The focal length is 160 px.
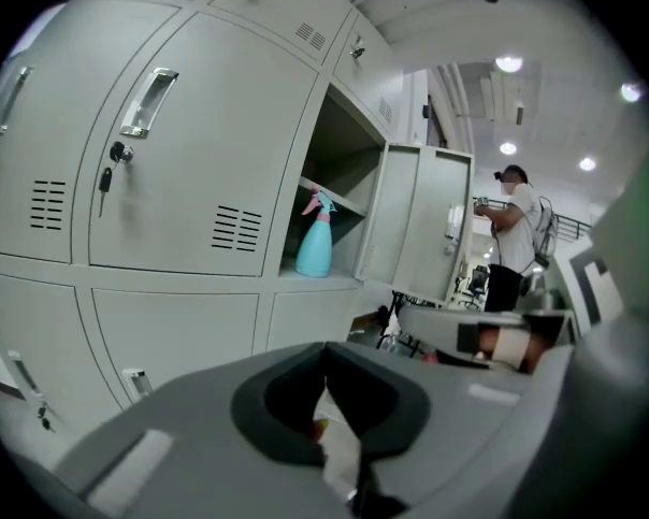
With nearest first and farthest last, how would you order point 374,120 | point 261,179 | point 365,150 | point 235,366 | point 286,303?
1. point 235,366
2. point 261,179
3. point 286,303
4. point 374,120
5. point 365,150

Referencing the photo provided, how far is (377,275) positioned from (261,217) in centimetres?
32.9

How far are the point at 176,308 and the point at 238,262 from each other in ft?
0.38

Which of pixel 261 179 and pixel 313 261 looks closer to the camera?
pixel 261 179

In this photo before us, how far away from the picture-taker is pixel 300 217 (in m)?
0.72

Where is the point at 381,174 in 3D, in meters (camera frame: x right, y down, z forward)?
(0.162, -0.238, 0.414)

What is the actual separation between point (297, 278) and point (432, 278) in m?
0.33

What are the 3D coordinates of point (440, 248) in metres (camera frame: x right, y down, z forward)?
(0.293, -0.028, 0.364)

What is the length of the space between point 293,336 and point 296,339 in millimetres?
10

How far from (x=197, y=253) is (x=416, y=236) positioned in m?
0.46

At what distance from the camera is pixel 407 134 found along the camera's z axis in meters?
1.35

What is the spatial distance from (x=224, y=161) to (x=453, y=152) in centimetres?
53.4

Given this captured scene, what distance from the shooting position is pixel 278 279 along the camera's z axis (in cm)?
28.4

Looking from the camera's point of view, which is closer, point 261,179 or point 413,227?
point 261,179

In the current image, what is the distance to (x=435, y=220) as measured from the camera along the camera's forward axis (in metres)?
0.37

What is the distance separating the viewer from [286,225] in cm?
26.8

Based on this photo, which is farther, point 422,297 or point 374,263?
point 374,263

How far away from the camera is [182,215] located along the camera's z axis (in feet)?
0.53

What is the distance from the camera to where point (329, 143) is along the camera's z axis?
494 millimetres

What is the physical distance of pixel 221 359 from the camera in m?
0.24

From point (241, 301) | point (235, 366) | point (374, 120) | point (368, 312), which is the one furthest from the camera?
point (368, 312)

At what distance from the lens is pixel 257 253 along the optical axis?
0.808ft

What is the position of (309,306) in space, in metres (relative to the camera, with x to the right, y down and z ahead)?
(-0.032, 0.105, 0.351)
